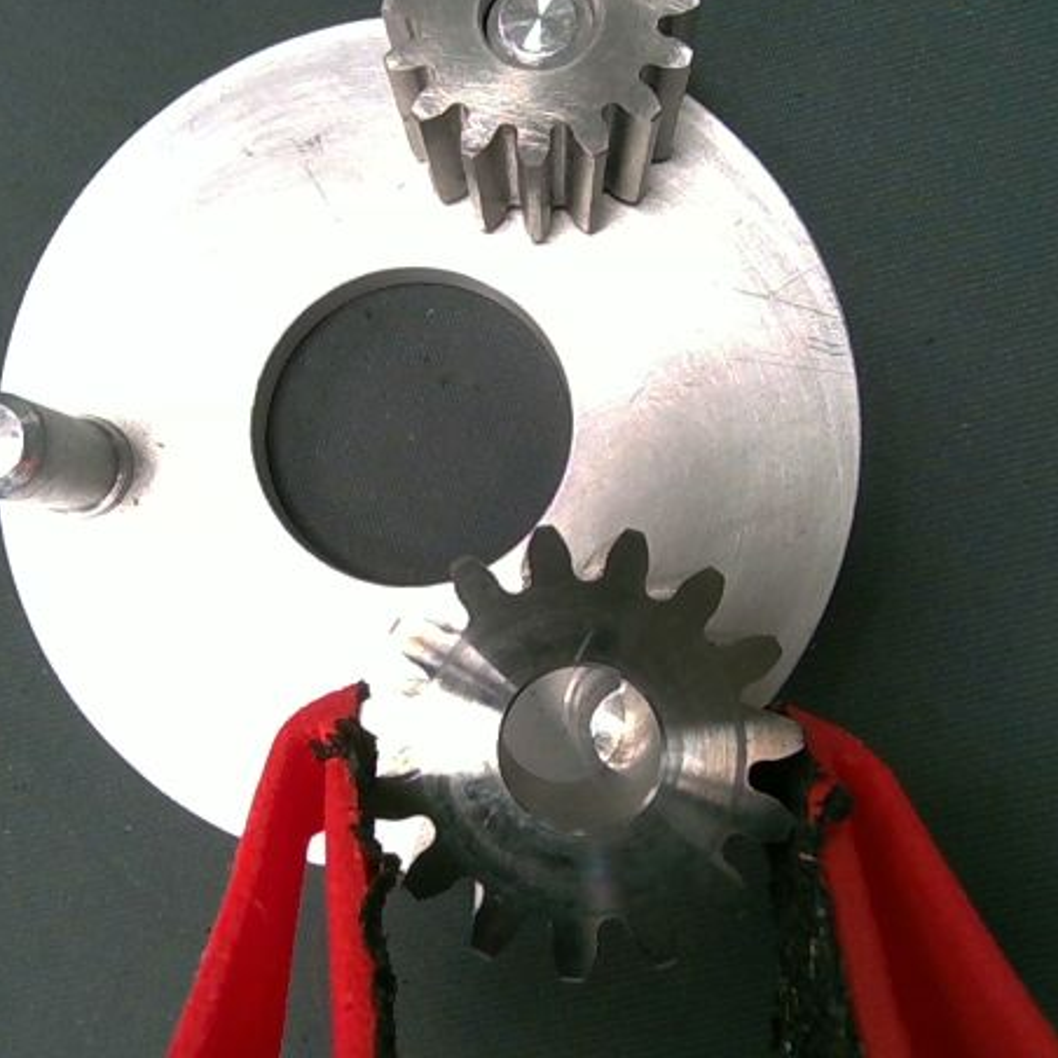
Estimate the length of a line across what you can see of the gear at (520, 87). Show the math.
True size: about 3.8 cm
Endpoints: (394, 87), (684, 87)
Size in pixels = 684 - 394 = 290 px
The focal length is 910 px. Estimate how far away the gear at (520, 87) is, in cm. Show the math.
Distance from the camera = focal length * true size / size in pixels = 910 * 3.8 / 290 = 11.9 cm
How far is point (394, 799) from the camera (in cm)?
8.3
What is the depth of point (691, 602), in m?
0.086
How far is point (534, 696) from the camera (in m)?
0.083
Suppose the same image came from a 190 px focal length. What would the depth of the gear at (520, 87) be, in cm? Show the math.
Distance from the camera = focal length * true size / size in pixels = 190 * 3.8 / 290 = 2.5 cm
